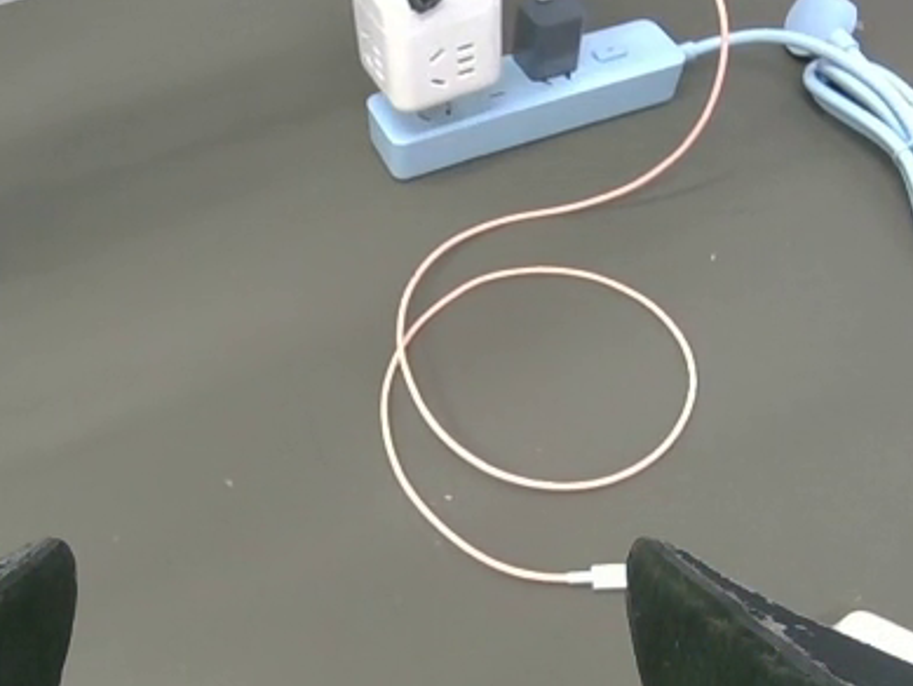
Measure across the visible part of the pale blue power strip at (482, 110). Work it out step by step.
True span ≈ 17.6 cm
Edges: (373, 142), (682, 53)
Span in pixels = √((682 − 373)² + (142 − 53)²) = 322 px
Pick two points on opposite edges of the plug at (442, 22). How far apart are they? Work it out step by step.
True span ≈ 6.6 cm
Edges: (358, 34), (500, 15)
Span in pixels = √((500 − 358)² + (34 − 15)²) = 143 px
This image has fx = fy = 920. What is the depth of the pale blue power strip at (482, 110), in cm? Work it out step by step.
Depth = focal length × true span / span in pixels = 920 × 17.6 / 322 = 50.3 cm
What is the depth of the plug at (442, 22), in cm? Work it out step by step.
Depth = focal length × true span / span in pixels = 920 × 6.6 / 143 = 42.5 cm
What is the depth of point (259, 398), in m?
0.415
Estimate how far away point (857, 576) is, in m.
0.359
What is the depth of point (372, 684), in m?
0.343
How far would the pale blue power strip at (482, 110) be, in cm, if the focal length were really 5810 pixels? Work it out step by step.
Depth = focal length × true span / span in pixels = 5810 × 17.6 / 322 = 317.6 cm
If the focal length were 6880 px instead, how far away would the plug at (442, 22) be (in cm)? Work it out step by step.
Depth = focal length × true span / span in pixels = 6880 × 6.6 / 143 = 317.5 cm
